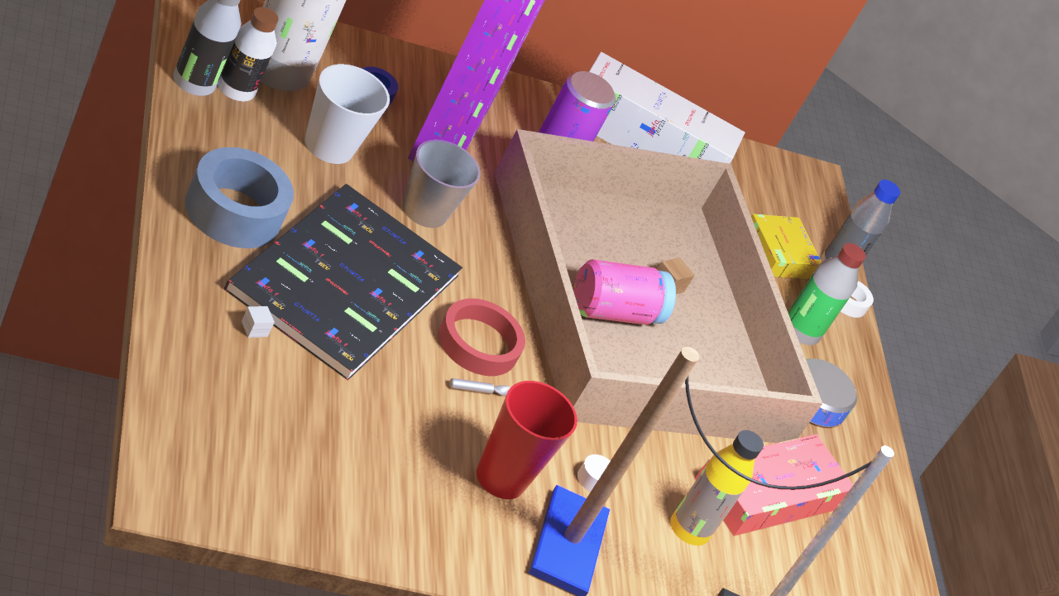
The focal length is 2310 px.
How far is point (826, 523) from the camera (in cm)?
236.2
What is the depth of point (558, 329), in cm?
263.4
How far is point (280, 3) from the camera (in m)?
2.73
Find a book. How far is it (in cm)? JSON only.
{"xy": [344, 280], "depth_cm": 258.8}
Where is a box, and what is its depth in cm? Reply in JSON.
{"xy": [788, 470], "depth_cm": 262.4}
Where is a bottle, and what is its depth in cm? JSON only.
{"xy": [865, 220], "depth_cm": 291.4}
